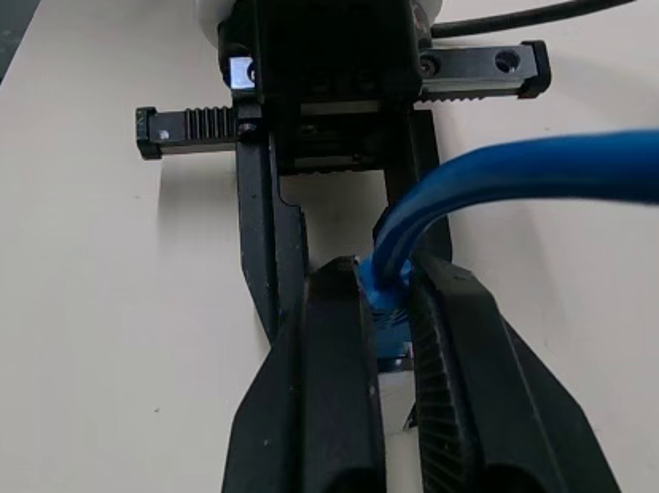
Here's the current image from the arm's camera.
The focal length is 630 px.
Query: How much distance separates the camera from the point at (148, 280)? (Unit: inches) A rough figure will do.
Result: 7 in, roughly.
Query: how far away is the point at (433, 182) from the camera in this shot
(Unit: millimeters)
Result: Estimated at 67 mm.
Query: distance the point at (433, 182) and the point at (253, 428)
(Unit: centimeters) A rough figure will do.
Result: About 3 cm apart.
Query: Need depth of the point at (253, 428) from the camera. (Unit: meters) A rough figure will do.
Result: Somewhere near 0.07 m.
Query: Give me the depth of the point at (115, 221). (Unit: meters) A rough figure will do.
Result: Approximately 0.18 m.
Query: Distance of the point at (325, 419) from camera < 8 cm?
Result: Yes
